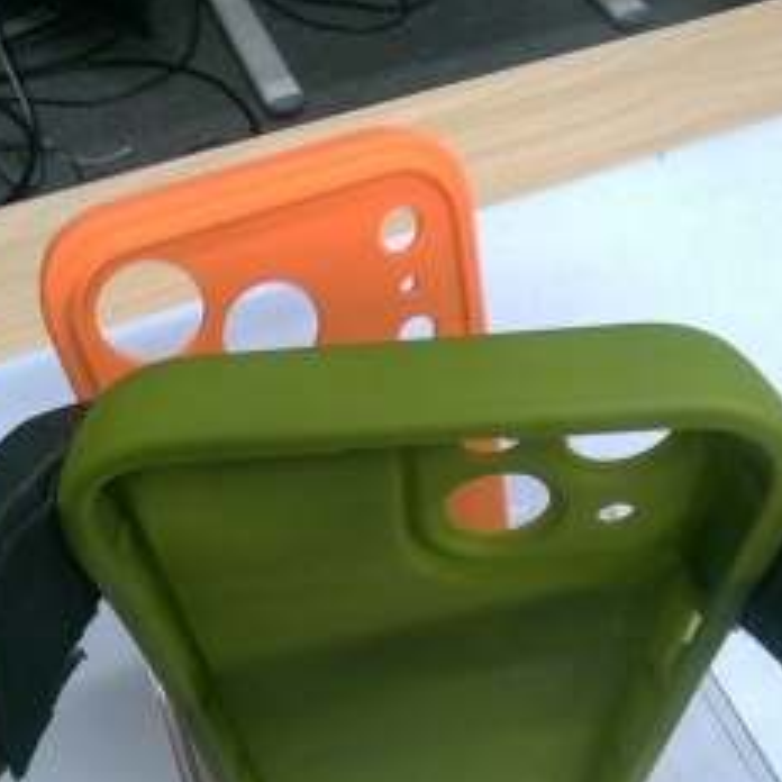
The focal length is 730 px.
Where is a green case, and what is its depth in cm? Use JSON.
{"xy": [396, 652], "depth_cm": 9.9}
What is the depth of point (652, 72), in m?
0.38
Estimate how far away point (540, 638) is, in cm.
9.8
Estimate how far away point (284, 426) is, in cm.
6.8
